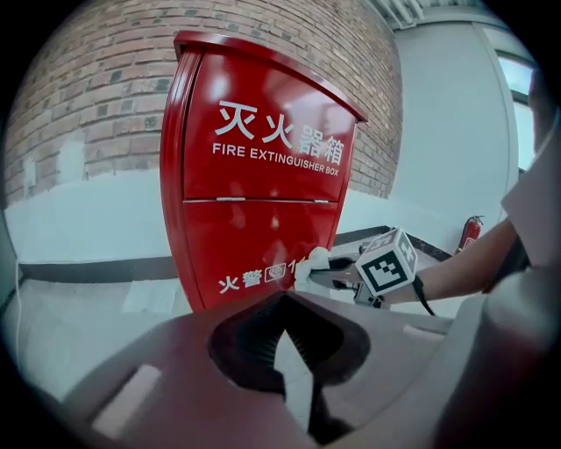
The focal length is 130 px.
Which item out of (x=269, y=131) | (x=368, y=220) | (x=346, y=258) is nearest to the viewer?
(x=269, y=131)

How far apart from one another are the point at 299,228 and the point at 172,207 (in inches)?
7.85

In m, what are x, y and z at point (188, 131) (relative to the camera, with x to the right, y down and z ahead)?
(-0.101, -0.102, 0.107)

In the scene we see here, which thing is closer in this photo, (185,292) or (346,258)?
(185,292)

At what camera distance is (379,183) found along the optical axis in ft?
2.963

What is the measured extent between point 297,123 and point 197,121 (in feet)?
0.429

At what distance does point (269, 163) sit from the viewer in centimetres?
16.8

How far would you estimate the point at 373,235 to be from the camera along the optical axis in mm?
1041

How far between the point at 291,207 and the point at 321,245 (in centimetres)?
13.7

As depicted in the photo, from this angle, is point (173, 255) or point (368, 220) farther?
point (368, 220)

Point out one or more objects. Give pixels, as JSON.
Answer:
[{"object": "wall", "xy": [96, 96]}]

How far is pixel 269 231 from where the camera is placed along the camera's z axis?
0.211 metres

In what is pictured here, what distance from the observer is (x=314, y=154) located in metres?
0.196

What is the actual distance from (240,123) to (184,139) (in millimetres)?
67

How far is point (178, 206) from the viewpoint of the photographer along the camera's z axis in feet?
0.431

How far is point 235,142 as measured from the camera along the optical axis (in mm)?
137

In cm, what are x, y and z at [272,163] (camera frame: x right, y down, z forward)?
(-1.3, -8.5, 17.0)

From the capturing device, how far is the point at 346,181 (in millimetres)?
266
